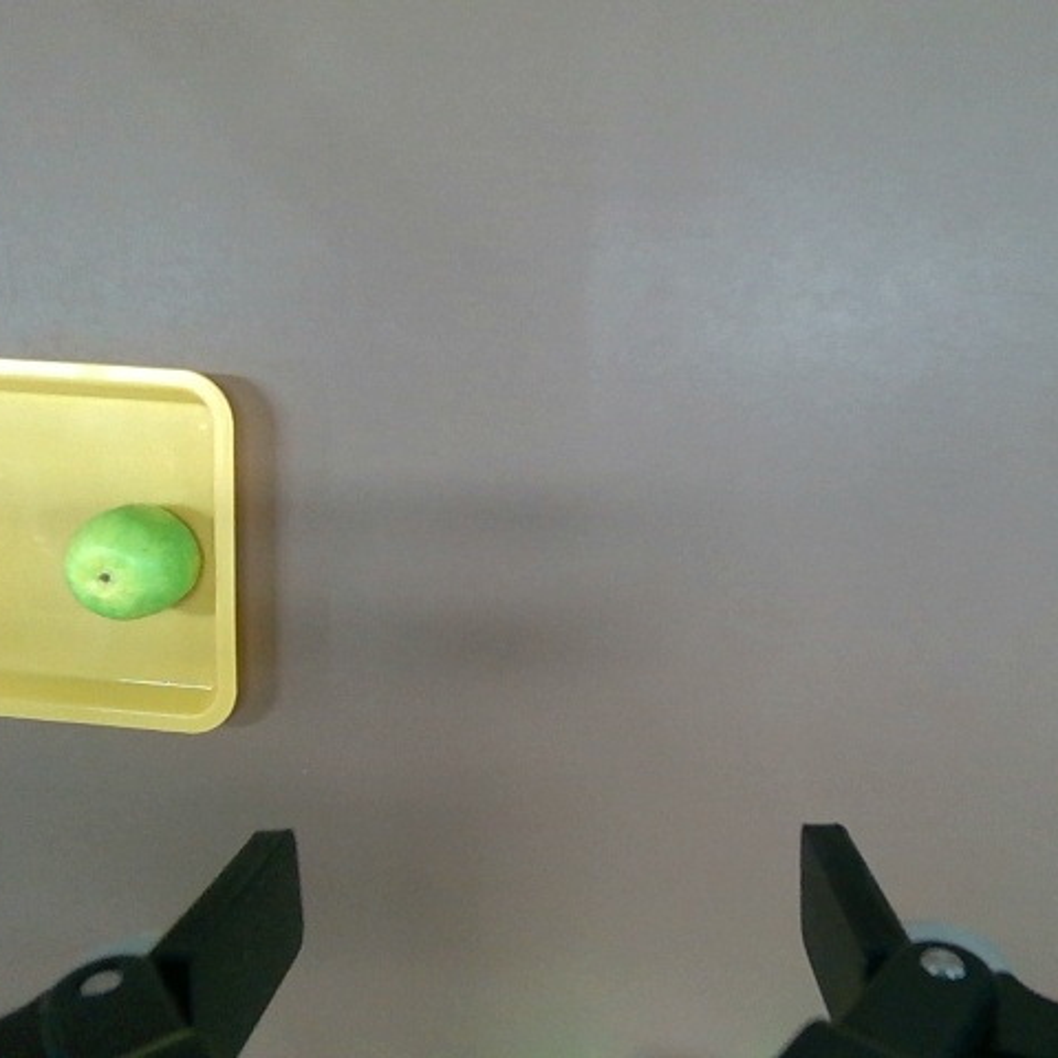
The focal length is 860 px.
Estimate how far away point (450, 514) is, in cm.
61.3
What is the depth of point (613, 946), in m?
0.663
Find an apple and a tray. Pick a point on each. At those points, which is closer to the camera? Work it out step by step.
Apple: pixel (133, 556), depth ≈ 55.6 cm
Tray: pixel (16, 450), depth ≈ 62.5 cm
Depths: 55.6 < 62.5
Closer: apple
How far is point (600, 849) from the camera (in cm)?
65.0
